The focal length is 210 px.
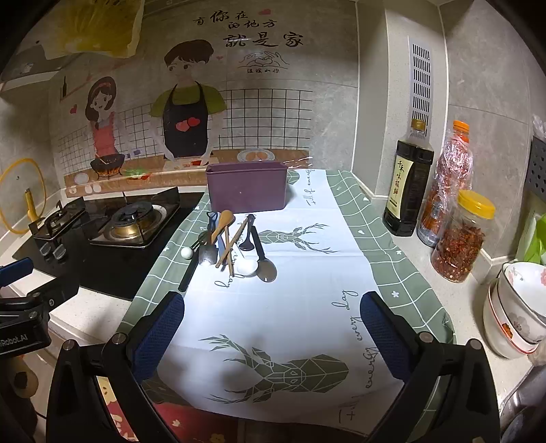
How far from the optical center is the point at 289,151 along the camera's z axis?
24.39 inches

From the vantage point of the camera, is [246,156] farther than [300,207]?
Yes

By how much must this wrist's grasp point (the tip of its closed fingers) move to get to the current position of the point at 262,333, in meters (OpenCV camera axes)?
(-0.013, 0.087, 0.105)

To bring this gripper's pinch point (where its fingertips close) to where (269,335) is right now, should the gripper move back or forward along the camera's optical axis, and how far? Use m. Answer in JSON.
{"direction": "forward", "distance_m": 0.104}

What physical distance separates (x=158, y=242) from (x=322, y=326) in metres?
0.343

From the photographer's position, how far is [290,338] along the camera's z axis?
0.753 ft

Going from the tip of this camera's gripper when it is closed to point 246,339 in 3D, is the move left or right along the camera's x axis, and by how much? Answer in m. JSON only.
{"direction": "left", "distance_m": 0.032}

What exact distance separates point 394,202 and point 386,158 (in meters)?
0.110

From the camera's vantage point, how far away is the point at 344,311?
0.262 m

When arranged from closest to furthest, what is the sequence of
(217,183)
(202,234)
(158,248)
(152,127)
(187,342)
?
(187,342), (158,248), (202,234), (217,183), (152,127)

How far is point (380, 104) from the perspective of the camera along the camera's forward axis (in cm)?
39.4

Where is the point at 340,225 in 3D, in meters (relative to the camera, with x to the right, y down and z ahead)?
(0.155, -0.014, 0.460)

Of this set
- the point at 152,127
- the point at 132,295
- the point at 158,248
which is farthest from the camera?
the point at 152,127

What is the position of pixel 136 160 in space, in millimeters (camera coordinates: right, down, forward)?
(-501, -263, 626)

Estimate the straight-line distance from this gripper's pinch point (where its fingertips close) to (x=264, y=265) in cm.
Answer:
21.4

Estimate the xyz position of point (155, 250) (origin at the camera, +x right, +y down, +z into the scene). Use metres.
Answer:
(-0.228, 0.036, 0.363)

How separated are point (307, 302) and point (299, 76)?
1.945 ft

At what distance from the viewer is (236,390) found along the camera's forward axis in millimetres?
167

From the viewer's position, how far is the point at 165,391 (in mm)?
154

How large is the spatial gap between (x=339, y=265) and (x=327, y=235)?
94mm

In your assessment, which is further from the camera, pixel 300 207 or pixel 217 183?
pixel 300 207

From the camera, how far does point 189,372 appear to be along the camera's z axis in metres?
0.180

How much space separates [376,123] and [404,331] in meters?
0.526

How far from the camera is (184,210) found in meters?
0.506

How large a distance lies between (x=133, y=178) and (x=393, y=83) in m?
0.875

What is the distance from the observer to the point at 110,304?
24.7cm

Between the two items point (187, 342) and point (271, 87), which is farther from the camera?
point (271, 87)
